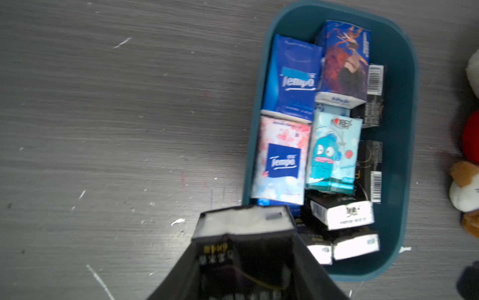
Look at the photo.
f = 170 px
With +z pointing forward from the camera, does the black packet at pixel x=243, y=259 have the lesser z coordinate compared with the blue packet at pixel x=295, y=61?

yes

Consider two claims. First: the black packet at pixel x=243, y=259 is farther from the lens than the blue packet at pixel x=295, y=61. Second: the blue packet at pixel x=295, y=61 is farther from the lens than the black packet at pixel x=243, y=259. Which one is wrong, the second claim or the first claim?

the first claim

